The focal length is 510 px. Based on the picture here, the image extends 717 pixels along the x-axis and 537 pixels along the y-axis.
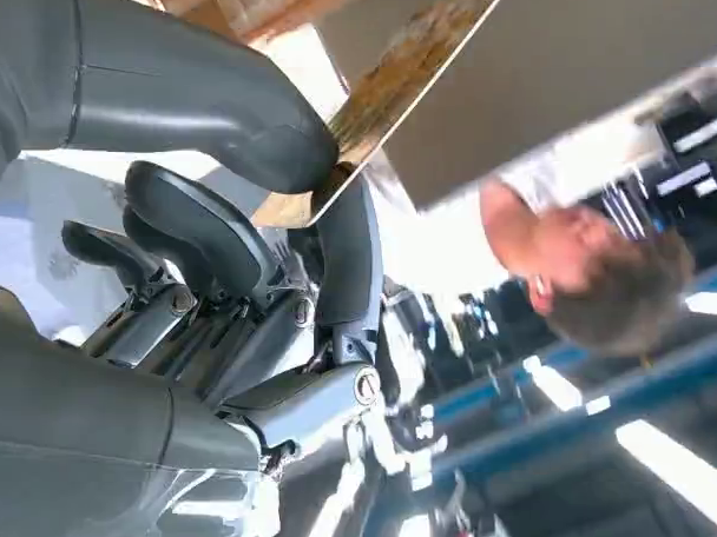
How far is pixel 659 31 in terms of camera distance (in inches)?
13.34

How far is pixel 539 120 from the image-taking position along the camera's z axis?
0.343 meters

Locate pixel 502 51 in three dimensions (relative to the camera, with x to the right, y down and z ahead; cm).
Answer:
(9.9, -15.1, 36.0)

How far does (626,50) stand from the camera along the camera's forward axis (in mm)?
341

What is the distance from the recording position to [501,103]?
13.84 inches

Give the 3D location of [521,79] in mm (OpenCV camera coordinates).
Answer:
(110, -128, 352)

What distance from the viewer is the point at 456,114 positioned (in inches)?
14.04

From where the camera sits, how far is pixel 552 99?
1.129ft

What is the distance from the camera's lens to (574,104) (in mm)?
340

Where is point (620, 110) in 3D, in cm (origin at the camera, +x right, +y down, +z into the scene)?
(16.6, -10.1, 33.2)

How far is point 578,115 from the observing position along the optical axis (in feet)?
1.108

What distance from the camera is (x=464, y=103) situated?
14.08 inches
